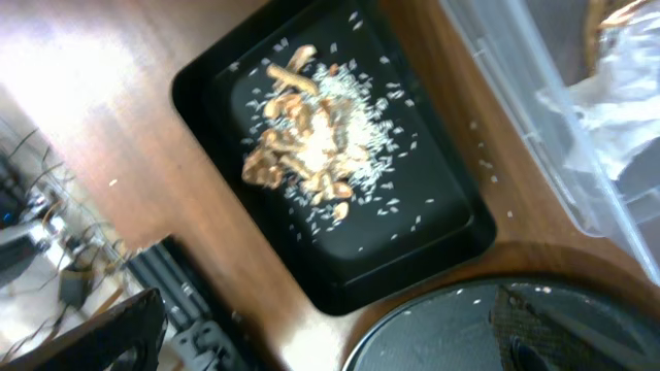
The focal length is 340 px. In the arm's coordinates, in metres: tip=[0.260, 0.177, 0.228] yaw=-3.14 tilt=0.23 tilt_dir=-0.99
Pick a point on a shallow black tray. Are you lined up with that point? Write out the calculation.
Shallow black tray: pixel (354, 263)
Spot straight below the gripper: (361, 157)
Error right in the picture: about -0.004 m
Error up in the picture: about -0.115 m
Picture right, in the arm's axes = (cos(yaw), sin(yaw)) = (cos(-3.14), sin(-3.14)) = (-1.000, -0.002)
Picture up, in the arm's axes = (-sin(yaw), cos(yaw)) = (0.002, -1.000)
Move = error right * picture right + error up * picture up = -0.004 * (-1.000, -0.002) + (-0.115) * (0.002, -1.000) = (0.004, 0.115) m
Target = tip + move = (0.260, 0.177) + (0.004, 0.115) = (0.264, 0.292) m
Length of the move = sqrt(0.004^2 + 0.115^2) = 0.115 m
Lined up (within 0.02 m)? 0.115 >= 0.02, so no
